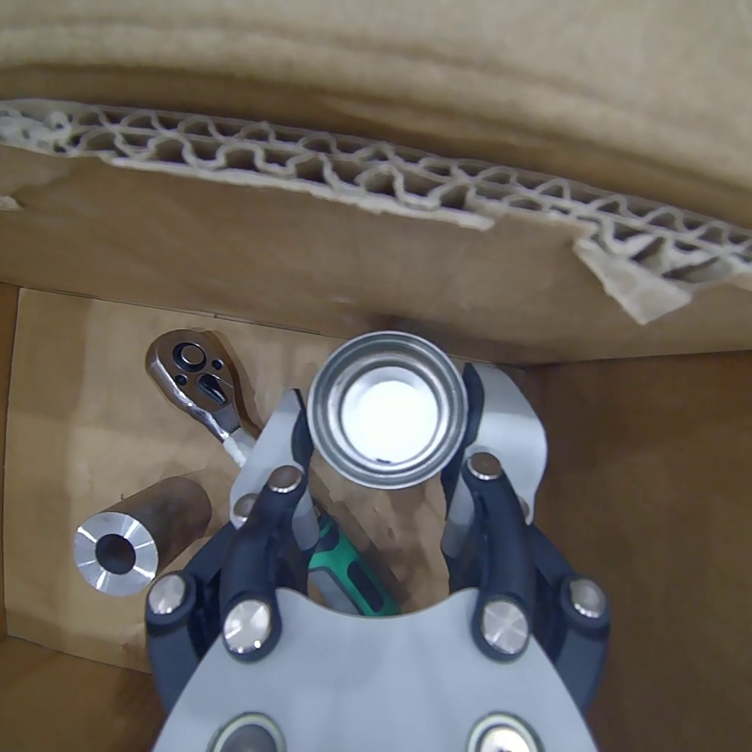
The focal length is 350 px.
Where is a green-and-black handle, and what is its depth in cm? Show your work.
Location: (348, 569)
Edges: (321, 592), (364, 559)
Size in pixels = √((364 − 321)² + (592 − 559)²) = 54 px
True size ≈ 2.5 cm
Depth = focal length × true size ÷ size in pixels = 350 × 2.5 ÷ 54 = 16.2 cm
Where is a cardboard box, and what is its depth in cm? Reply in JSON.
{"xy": [661, 535], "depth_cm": 9.3}
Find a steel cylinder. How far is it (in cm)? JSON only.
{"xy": [118, 550], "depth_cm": 14.6}
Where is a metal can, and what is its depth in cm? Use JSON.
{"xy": [386, 419], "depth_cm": 9.2}
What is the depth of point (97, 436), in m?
0.185
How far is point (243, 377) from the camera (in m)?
0.186
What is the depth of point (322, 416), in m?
0.094
